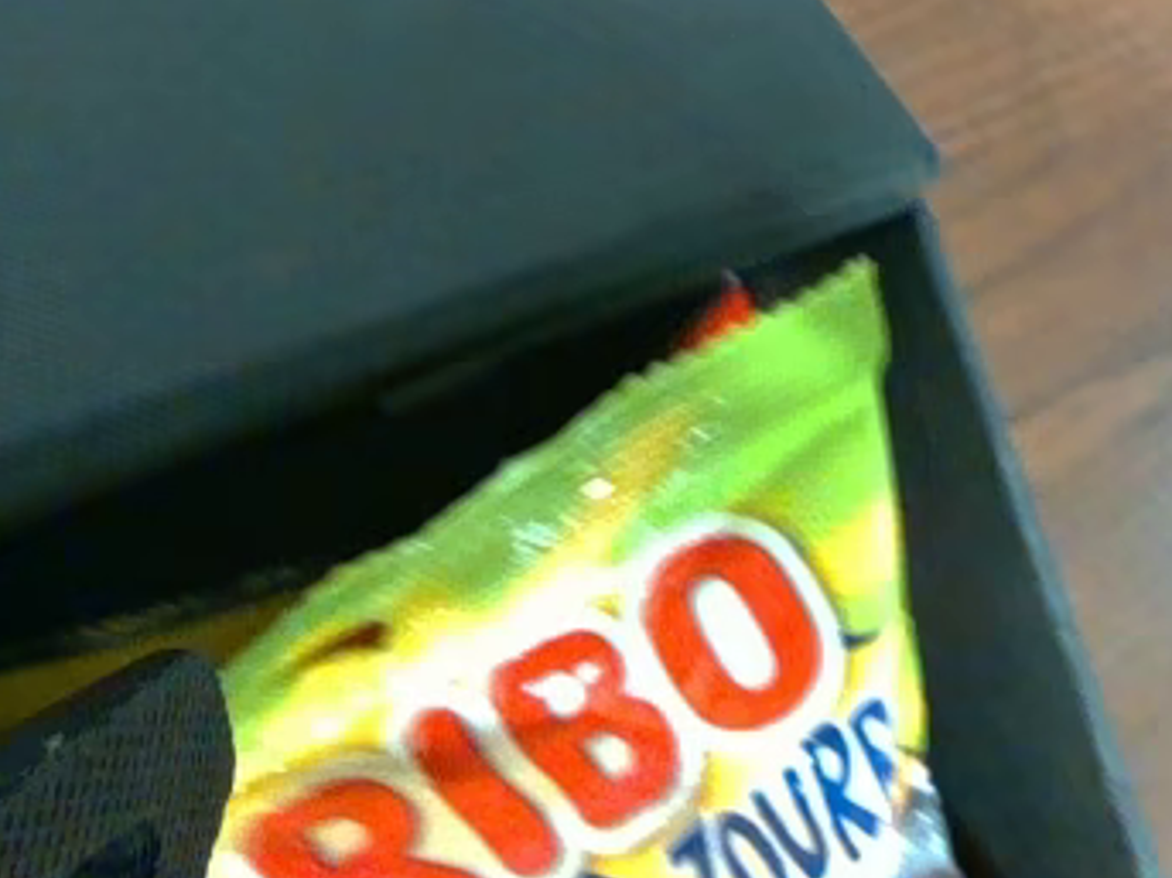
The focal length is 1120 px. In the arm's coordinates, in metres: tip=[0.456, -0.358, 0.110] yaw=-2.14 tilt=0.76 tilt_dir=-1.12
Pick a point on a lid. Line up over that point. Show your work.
Lid: at (230, 42)
Going straight down, the gripper lands at: (602, 671)
Gap right in the picture ~ -0.041 m
Gap up in the picture ~ 0.070 m
Picture right, in the arm's axes = (cos(yaw), sin(yaw)) = (cos(-2.14), sin(-2.14)) = (-0.539, -0.842)
Picture up, in the arm's axes = (-sin(yaw), cos(yaw)) = (0.842, -0.539)
Move = gap right * picture right + gap up * picture up = -0.041 * (-0.539, -0.842) + 0.070 * (0.842, -0.539) = (0.081, -0.003) m
Goal = tip + move = (0.456, -0.358) + (0.081, -0.003) = (0.537, -0.361) m
Length of the move = sqrt(0.081**2 + (-0.003)**2) = 0.081 m
Lined up before moving (within 0.02 m)? 0.081 >= 0.02, so no
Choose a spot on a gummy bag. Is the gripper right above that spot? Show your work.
Gummy bag: at (579, 712)
Going straight down, the gripper lands at: (602, 671)
Gap right in the picture ~ -0.002 m
Gap up in the picture ~ -0.005 m
Picture right, in the arm's axes = (cos(yaw), sin(yaw)) = (cos(-2.14), sin(-2.14)) = (-0.539, -0.842)
Picture up, in the arm's axes = (-sin(yaw), cos(yaw)) = (0.842, -0.539)
Move = gap right * picture right + gap up * picture up = -0.002 * (-0.539, -0.842) + (-0.005) * (0.842, -0.539) = (-0.003, 0.004) m
Goal = tip + move = (0.456, -0.358) + (-0.003, 0.004) = (0.453, -0.354) m
Length of the move = sqrt((-0.003)**2 + 0.004**2) = 0.005 m
Lined up (within 0.02 m)? 0.005 < 0.02, so yes
